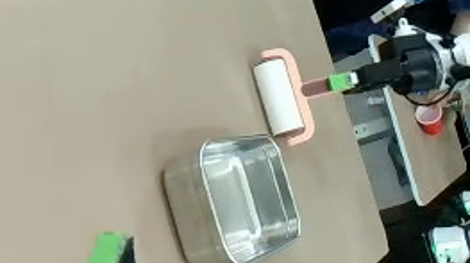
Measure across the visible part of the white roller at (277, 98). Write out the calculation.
Real span ≈ 9.9 cm
Endpoints: (267, 62), (288, 132)
Span in the image = sqrt((288 - 267)^2 + (132 - 62)^2) = 73 px
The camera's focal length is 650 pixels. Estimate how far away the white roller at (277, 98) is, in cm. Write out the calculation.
Depth = focal length * real span / span in the image = 650 * 9.9 / 73 = 88.2 cm
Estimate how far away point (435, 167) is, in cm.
236.8
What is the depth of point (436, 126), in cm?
253.1
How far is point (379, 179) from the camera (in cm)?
217.8
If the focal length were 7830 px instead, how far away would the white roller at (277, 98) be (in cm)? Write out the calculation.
Depth = focal length * real span / span in the image = 7830 * 9.9 / 73 = 1061.9 cm
